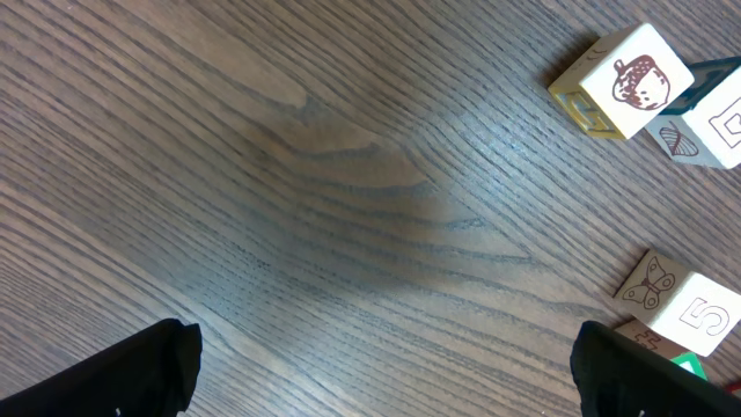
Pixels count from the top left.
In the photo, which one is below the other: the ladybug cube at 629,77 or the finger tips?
the finger tips
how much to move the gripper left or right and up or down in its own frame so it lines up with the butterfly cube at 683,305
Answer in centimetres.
right by 13.4 cm, down by 3.4 cm
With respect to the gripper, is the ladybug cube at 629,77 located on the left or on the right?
right
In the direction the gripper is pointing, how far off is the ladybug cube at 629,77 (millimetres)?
~75 mm
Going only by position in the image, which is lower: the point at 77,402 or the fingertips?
the point at 77,402
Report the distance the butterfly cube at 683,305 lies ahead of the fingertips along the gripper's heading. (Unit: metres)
~0.054 m
